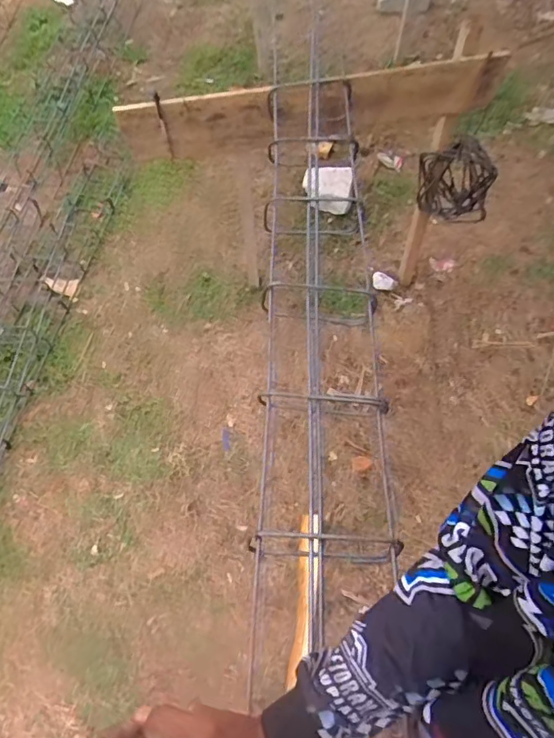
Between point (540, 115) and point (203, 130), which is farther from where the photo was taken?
point (540, 115)

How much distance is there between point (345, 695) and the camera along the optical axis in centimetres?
43.6

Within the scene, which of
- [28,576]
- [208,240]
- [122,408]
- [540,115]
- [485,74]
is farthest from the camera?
[540,115]

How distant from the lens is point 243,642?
134.9 cm

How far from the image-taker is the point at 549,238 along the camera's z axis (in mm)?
1893

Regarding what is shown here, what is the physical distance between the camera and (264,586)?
4.651 ft

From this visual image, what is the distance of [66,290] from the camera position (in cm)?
195.9

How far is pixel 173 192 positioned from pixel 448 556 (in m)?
2.144

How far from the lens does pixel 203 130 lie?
52.72 inches

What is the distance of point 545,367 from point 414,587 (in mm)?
1518

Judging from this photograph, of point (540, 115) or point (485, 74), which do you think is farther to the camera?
point (540, 115)

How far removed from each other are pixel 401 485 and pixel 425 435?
0.593 ft

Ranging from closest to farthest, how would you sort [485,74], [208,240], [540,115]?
[485,74] < [208,240] < [540,115]

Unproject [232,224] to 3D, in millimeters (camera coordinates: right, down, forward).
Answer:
(-175, -572, 2094)

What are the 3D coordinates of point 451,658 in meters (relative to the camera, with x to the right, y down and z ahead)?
(0.141, 0.234, 0.427)

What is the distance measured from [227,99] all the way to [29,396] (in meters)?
1.113

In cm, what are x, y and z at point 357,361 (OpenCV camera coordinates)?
(26.5, -2.3, 175.2)

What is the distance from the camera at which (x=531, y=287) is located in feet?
6.006

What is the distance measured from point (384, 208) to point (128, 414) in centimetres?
130.8

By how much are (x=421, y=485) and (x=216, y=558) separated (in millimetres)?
618

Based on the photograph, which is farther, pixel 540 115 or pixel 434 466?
pixel 540 115

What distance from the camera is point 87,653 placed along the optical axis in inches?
52.37

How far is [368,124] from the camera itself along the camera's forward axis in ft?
4.439
